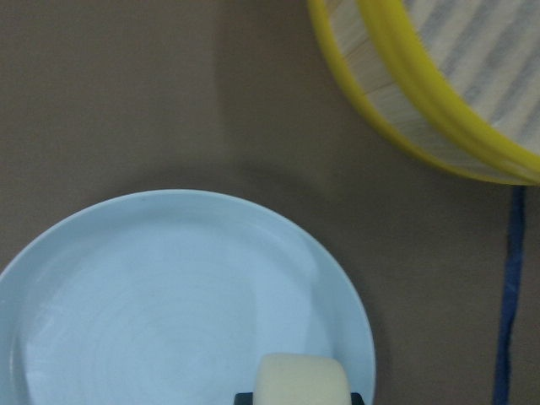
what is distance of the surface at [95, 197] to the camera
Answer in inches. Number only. 7
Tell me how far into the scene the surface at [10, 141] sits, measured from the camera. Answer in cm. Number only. 18
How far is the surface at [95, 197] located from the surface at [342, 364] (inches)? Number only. 6
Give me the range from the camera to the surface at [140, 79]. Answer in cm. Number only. 18
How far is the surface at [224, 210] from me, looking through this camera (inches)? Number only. 7
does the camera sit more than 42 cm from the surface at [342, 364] no
